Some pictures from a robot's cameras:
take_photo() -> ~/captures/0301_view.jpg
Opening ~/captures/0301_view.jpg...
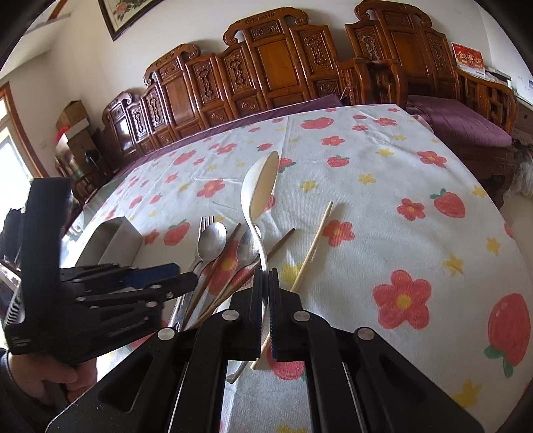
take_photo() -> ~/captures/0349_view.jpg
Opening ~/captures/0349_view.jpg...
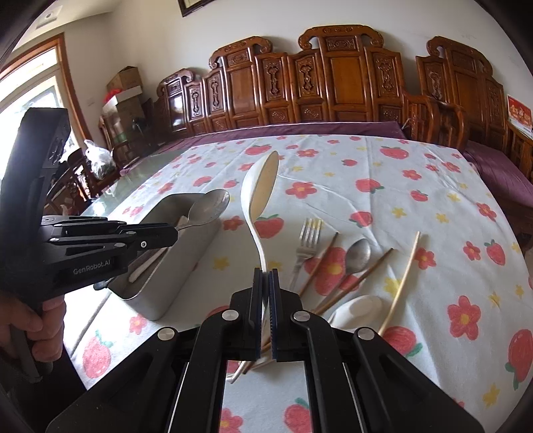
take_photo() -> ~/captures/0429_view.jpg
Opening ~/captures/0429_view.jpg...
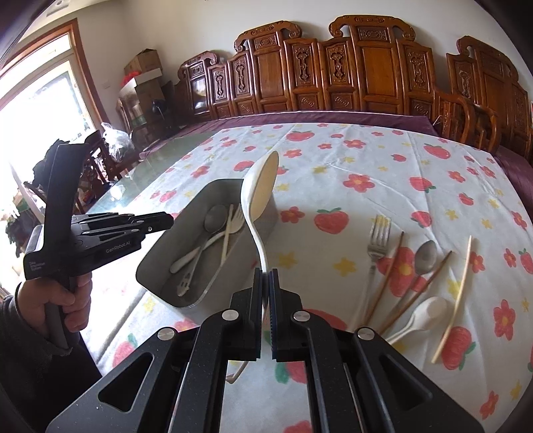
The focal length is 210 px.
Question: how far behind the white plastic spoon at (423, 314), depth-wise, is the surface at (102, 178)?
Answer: That's about 42.5 inches.

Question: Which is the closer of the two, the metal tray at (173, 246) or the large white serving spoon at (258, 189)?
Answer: The large white serving spoon, it seems.

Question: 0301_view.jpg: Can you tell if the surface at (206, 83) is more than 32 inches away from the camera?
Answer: Yes.

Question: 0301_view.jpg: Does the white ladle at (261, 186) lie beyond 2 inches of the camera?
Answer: Yes.

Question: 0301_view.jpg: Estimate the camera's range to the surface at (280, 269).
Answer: Depth: 7.8 inches.

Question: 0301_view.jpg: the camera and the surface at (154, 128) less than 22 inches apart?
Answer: No.

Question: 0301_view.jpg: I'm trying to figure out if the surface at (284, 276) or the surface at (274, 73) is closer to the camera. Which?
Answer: The closer one is the surface at (284, 276).

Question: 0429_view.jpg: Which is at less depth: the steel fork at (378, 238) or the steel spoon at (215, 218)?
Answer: Pretty sure it's the steel fork.

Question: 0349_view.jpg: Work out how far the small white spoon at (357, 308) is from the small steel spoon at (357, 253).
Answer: It comes to 3.0 inches.

